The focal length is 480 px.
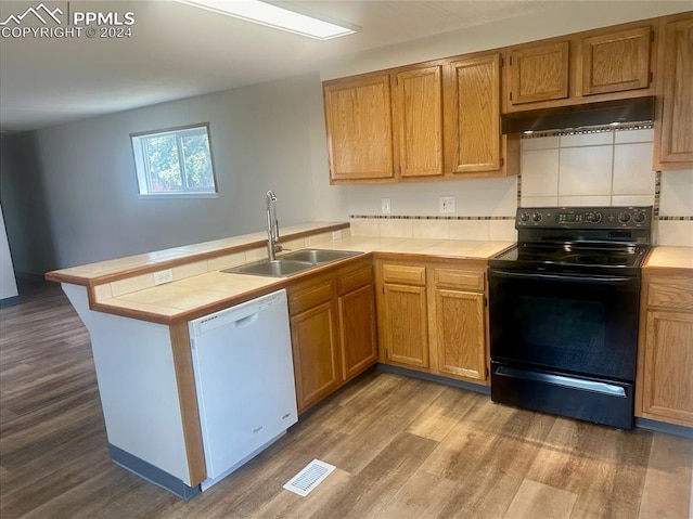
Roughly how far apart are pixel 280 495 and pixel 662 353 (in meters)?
1.96

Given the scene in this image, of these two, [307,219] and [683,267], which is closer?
[683,267]

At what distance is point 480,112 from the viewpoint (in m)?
2.97

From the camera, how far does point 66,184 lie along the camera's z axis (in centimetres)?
687

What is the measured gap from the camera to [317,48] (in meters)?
3.33

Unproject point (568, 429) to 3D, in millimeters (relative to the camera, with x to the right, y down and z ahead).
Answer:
(1189, 911, 2579)

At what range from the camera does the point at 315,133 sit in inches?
164

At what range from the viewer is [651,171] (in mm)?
2736

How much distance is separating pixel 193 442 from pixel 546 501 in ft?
5.07

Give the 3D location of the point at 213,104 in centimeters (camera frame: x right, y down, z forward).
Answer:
(-135, -157, 488)

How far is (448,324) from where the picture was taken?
9.92 ft

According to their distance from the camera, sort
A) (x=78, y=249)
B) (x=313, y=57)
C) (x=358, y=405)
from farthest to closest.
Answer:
(x=78, y=249)
(x=313, y=57)
(x=358, y=405)

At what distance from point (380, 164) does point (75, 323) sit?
3.78 m

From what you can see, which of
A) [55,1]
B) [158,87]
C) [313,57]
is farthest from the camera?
[158,87]

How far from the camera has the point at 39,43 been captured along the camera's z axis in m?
2.82

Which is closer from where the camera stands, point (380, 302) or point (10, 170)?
point (380, 302)

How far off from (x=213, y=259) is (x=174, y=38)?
52.4 inches

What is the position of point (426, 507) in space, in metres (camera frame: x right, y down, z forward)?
(0.34, 1.06, 2.05)

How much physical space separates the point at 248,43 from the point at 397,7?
1034 millimetres

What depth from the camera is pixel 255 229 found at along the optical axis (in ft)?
15.9

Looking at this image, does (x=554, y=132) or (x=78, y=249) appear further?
(x=78, y=249)

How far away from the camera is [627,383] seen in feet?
8.08

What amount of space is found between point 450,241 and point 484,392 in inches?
42.0
